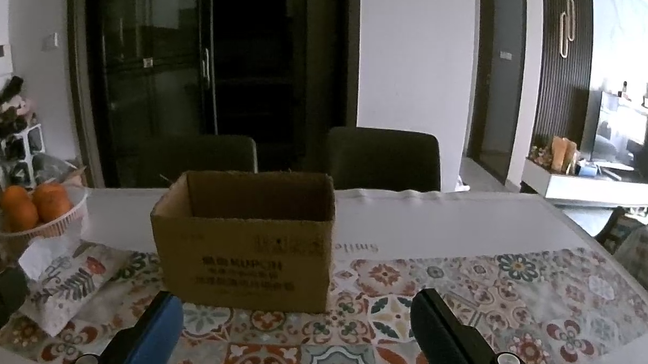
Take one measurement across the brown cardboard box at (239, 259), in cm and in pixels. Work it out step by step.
Physical size ≈ 20.3 cm
Opposite edges: (237, 307), (245, 173)
Apparent size = √((245 − 237)² + (307 − 173)²) = 134 px
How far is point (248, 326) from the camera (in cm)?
42.3
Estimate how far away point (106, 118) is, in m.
1.675
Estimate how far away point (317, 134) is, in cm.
182.1
